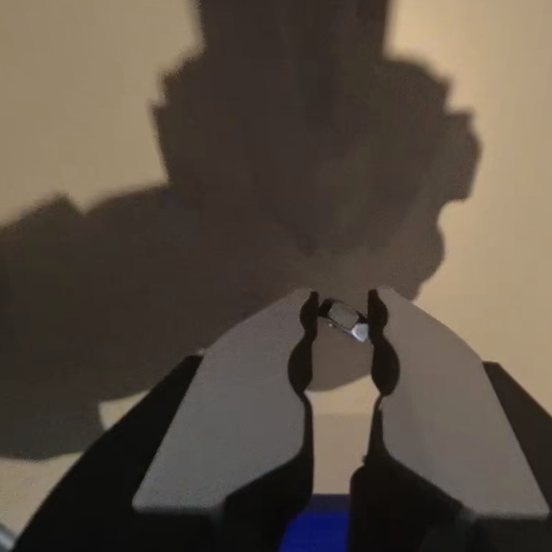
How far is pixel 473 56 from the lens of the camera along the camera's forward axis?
106 millimetres

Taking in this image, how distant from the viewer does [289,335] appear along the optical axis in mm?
101

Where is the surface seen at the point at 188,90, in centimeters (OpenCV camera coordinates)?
(-2.2, -5.0, 12.3)

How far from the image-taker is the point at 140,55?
0.12m

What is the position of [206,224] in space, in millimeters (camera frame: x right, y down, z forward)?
(-22, -16, 147)

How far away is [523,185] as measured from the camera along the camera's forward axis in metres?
0.12

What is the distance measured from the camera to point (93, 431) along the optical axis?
0.23m

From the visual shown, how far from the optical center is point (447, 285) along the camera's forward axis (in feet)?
0.48

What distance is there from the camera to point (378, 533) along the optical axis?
0.13 m

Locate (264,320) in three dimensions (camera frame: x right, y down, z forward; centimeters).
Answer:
(-0.2, 1.3, 10.9)

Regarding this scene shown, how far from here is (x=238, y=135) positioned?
0.13m

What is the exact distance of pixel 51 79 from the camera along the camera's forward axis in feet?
0.42
